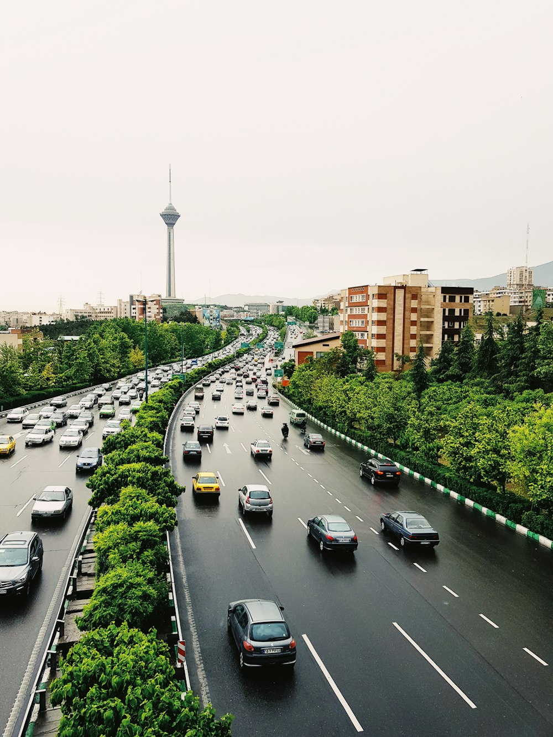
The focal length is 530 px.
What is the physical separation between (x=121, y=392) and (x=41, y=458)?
105 ft

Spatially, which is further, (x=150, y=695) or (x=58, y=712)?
(x=58, y=712)

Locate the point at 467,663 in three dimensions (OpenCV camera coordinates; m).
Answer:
(4.58, 7.09, 12.81)

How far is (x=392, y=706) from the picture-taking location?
11.0 m

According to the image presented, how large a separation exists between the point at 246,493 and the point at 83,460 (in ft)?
37.6

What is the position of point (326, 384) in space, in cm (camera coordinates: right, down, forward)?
(503, 161, 5353)

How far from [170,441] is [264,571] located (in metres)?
24.6

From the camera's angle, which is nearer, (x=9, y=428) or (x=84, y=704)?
(x=84, y=704)

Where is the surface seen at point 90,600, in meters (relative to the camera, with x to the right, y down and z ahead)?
(-3.97, 4.96, 11.37)

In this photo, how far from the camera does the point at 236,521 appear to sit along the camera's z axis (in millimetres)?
22844

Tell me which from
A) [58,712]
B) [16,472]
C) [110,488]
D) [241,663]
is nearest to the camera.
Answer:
[58,712]

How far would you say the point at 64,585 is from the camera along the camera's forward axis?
15.9 m

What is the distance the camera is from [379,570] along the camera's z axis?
60.0ft

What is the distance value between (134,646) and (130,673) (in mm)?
874

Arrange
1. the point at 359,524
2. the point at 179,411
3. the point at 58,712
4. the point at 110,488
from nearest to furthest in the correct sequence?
the point at 58,712
the point at 110,488
the point at 359,524
the point at 179,411

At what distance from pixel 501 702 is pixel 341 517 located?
36.2ft

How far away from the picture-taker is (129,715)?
6684 millimetres

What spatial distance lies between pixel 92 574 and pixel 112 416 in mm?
36893

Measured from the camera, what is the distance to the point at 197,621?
46.7 feet

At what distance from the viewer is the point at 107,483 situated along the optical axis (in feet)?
60.5

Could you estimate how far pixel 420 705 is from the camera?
11.1m

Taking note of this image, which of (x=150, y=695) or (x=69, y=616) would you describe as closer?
(x=150, y=695)

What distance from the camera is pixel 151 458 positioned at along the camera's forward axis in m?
21.1
